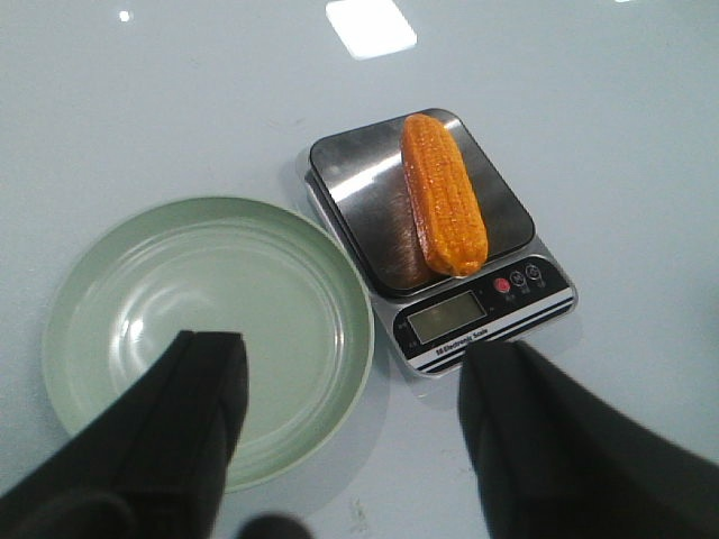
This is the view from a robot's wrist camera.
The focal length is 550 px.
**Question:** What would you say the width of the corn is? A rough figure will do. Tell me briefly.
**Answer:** Close to 4 cm.

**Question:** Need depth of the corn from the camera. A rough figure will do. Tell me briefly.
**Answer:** Depth: 36 cm.

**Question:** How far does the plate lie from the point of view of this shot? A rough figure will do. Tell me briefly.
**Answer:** About 39 cm.

